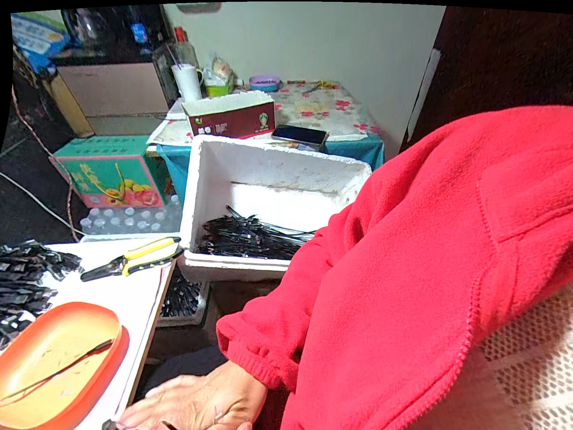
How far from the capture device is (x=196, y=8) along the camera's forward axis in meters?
0.752

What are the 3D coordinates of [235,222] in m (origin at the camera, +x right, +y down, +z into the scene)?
(-0.148, 0.021, 0.710)

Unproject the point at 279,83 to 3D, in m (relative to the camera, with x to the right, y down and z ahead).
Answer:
(-0.032, -0.561, 1.045)

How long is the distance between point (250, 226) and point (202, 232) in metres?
0.138

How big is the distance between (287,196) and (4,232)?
2.777 ft

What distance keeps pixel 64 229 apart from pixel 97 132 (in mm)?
378

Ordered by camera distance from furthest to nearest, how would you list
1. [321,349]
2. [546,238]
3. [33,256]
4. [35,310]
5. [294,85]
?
1. [294,85]
2. [33,256]
3. [35,310]
4. [321,349]
5. [546,238]

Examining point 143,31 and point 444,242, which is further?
point 143,31

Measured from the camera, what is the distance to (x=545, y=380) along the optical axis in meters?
0.132

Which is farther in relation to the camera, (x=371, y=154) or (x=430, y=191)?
(x=371, y=154)

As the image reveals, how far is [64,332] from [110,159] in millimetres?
646

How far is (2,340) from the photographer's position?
35.1 centimetres

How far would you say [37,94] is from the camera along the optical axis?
803mm

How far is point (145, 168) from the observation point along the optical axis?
0.860m

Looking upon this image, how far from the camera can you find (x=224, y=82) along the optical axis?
969 millimetres

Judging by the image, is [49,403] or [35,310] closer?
[49,403]

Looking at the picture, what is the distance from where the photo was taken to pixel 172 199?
100.4 cm

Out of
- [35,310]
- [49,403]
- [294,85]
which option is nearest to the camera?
[49,403]

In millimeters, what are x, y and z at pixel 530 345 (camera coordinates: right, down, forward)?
(141, 76, 141)

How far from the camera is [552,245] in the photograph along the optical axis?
12.8 cm

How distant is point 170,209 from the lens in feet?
3.324

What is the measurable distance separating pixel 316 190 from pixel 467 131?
2.154 feet

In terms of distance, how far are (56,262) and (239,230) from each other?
1.220 feet
